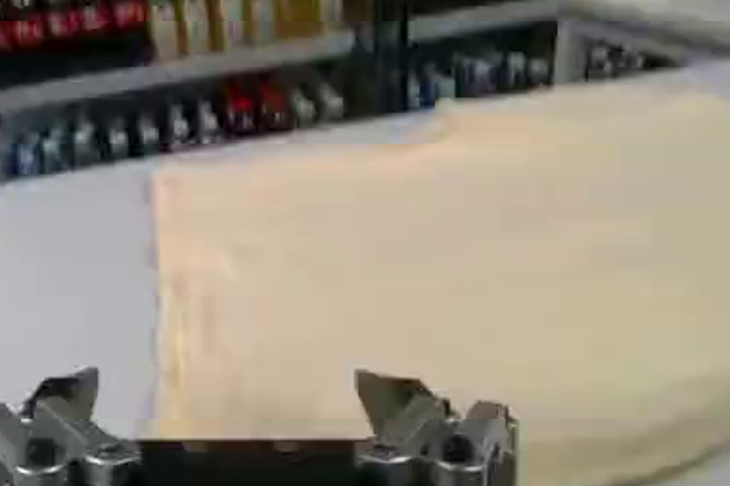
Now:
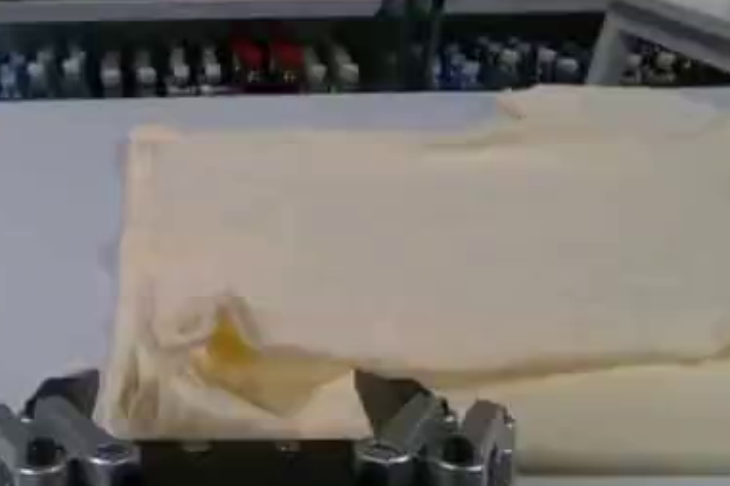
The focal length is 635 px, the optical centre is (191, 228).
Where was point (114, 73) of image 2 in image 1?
[121, 138]
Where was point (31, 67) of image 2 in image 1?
[46, 144]
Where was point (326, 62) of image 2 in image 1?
[313, 98]
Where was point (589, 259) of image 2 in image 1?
[496, 237]
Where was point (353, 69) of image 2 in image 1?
[338, 102]
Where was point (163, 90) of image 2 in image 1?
[167, 147]
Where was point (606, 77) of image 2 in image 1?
[568, 76]
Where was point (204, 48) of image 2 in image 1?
[200, 103]
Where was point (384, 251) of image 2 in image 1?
[333, 254]
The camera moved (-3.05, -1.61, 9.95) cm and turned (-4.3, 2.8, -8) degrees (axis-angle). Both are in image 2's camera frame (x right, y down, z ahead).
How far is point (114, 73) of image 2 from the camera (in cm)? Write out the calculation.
Match in image 1: (121, 138)
Lens distortion: small
Corrected for the turn = (121, 138) rotated by (4.3, -2.8, 8) degrees = (105, 77)
Shift in x = 105 - 114 = -9 px, too small to triangulate
Depth by eye ≈ 130.8 cm
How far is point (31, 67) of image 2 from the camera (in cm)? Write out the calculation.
Match in image 1: (46, 144)
Lens distortion: small
Corrected for the turn = (46, 144) rotated by (4.3, -2.8, 8) degrees = (28, 72)
Shift in y = 72 - 67 = 5 px, too small to triangulate
Depth by eye ≈ 128.1 cm
